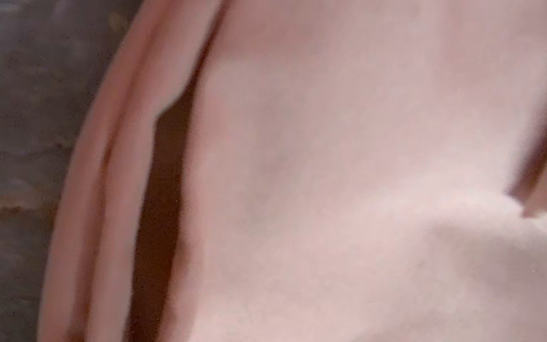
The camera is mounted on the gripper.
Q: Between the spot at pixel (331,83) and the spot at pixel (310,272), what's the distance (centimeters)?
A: Approx. 2.9 cm
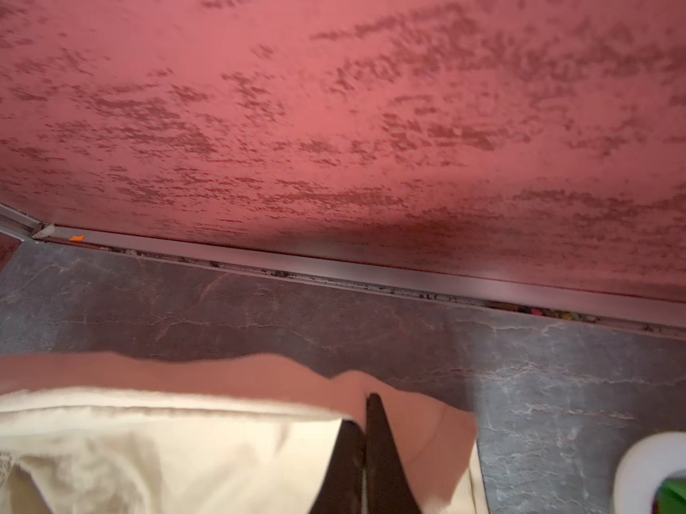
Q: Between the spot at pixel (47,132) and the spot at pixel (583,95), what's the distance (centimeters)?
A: Approx. 34.2 cm
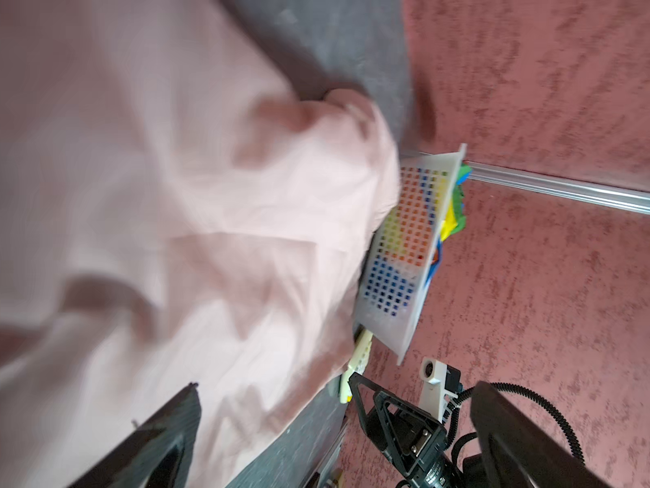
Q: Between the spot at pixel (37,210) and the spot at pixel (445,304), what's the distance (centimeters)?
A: Approx. 77.7 cm
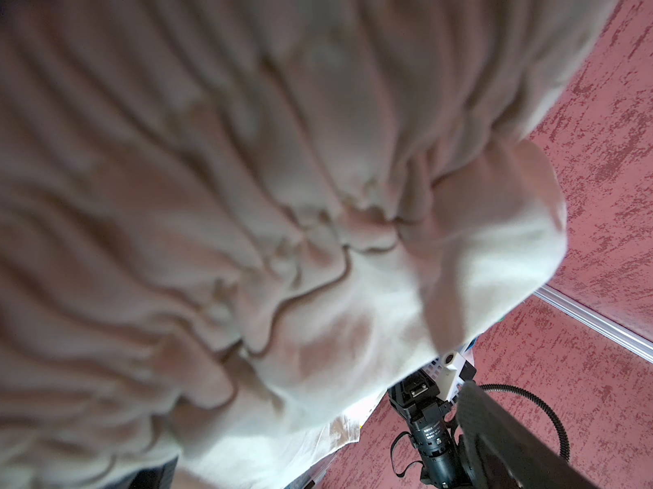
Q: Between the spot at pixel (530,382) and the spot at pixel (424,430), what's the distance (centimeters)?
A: Approx. 55.5 cm
